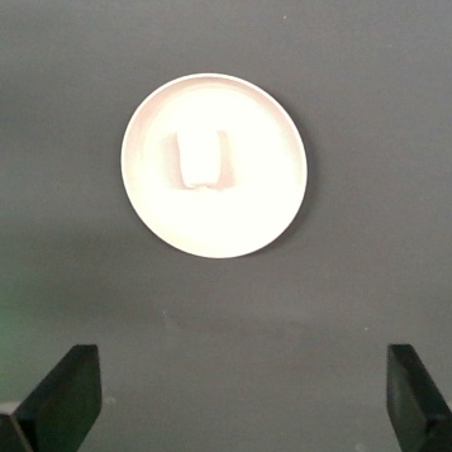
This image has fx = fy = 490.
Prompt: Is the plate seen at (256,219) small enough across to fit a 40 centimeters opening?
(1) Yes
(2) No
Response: 1

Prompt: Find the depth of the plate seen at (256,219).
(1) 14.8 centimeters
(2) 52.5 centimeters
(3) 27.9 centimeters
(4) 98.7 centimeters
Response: 2

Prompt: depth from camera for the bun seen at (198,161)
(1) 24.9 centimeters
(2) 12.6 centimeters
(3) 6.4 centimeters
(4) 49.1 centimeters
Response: 4

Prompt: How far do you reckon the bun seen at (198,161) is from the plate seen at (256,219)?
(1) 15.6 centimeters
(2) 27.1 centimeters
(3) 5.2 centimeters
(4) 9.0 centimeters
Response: 4

